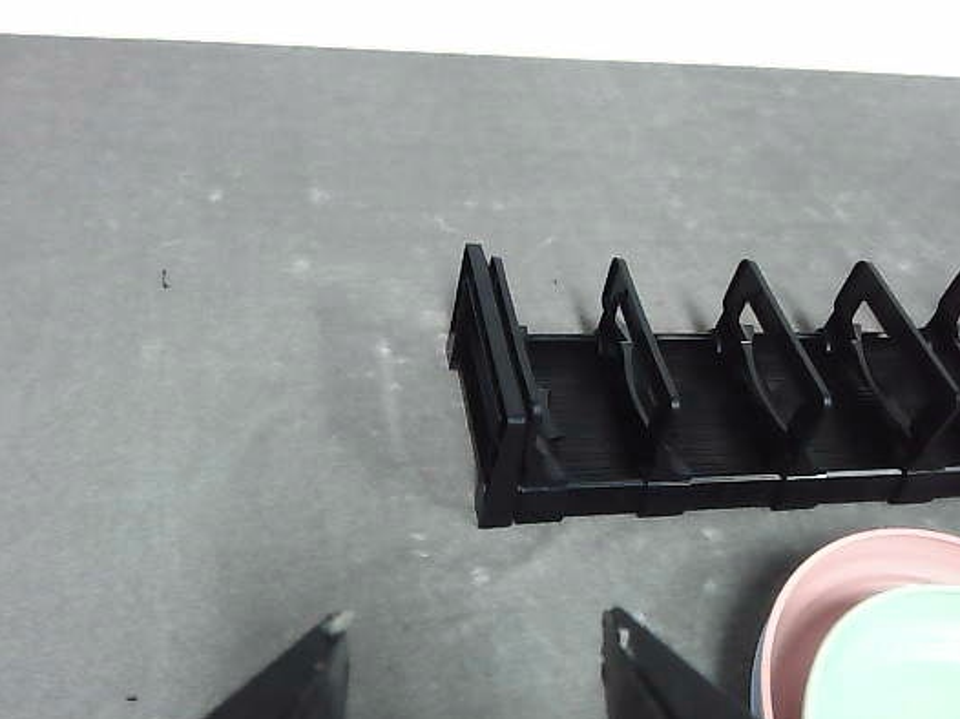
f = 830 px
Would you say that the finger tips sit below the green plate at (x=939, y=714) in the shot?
No.

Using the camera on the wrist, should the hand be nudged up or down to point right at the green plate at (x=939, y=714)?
Down.

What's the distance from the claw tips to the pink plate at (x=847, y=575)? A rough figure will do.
32 centimeters.

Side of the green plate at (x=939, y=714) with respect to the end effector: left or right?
Right.

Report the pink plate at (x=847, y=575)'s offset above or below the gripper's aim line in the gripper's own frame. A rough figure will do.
13 centimeters down.

